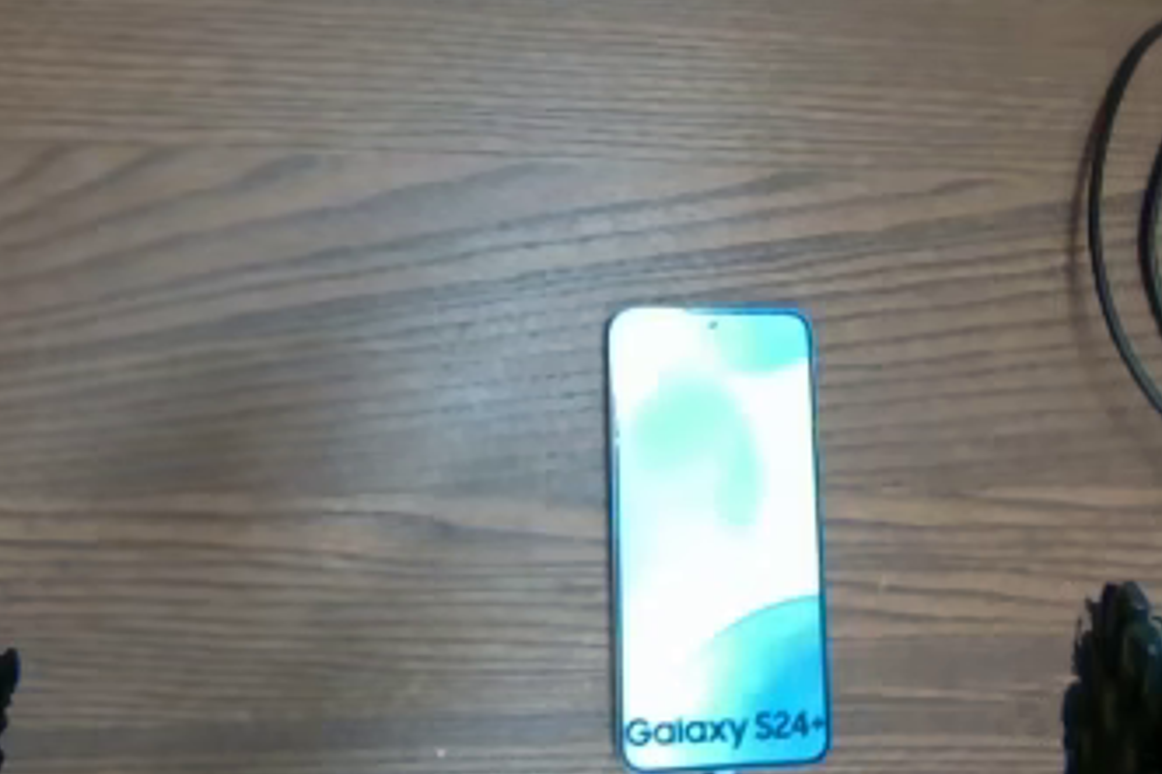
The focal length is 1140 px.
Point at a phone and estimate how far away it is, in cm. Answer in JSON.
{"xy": [712, 411], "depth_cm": 40.6}
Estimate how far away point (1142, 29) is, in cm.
47.1
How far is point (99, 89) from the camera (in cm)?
39.8
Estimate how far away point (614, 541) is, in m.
0.396
